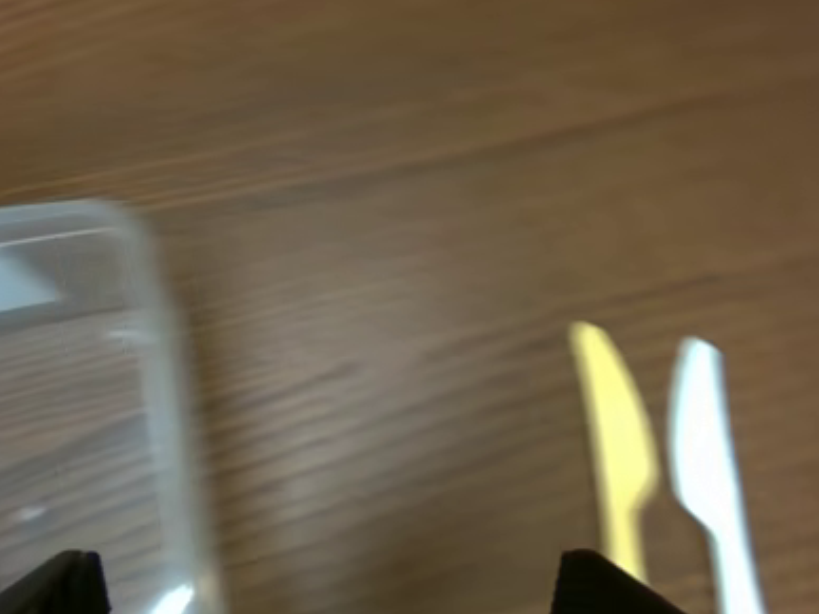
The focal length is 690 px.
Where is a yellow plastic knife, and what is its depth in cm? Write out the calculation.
Location: (617, 418)
Endpoints: (593, 455), (652, 445)
Size in pixels = √((652 - 593)² + (455 - 445)²) = 60 px
Physical size ≈ 2.6 cm
Depth = focal length · physical size / size in pixels = 690 · 2.6 / 60 = 29.9 cm
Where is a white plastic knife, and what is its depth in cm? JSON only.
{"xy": [708, 486], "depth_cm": 29.1}
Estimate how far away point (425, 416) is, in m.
0.30
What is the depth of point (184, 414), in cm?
31.1
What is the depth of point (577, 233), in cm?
31.6
